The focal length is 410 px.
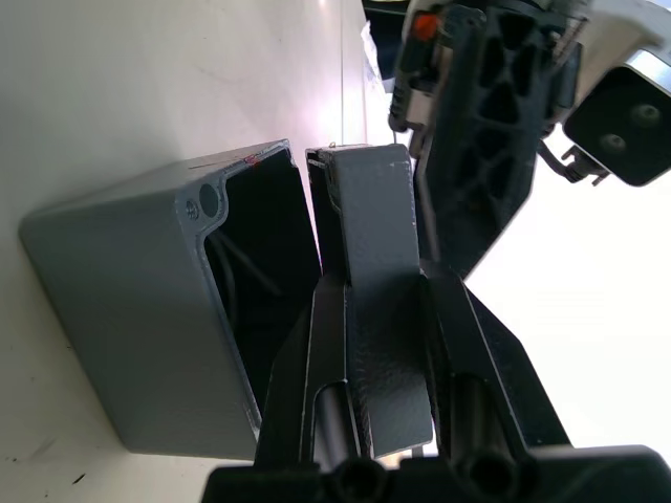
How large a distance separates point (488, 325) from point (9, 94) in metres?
0.12

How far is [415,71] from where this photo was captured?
13.2 cm

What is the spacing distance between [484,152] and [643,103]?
0.261 ft

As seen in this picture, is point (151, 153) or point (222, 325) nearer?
point (222, 325)

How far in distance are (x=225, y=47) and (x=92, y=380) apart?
7.05 inches

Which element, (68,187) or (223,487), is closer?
(223,487)

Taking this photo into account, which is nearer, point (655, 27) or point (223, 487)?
point (223, 487)

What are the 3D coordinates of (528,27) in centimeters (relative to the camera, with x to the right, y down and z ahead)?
(4.9, -5.7, 10.2)

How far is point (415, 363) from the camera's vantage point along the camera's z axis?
89 mm

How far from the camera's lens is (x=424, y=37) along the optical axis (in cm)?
12.7

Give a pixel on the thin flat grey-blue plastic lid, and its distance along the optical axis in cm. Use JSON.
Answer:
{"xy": [377, 274], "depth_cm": 8.5}

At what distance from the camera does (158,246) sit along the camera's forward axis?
3.57 inches

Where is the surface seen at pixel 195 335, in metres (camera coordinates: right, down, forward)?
(-0.034, 0.020, 0.098)

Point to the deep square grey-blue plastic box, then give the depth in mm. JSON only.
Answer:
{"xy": [157, 315], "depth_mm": 98}

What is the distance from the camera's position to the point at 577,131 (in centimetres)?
15.0

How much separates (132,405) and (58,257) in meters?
0.05

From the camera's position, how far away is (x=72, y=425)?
105mm

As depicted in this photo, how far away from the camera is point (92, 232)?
0.306 ft

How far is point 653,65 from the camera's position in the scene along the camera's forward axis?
0.411 feet
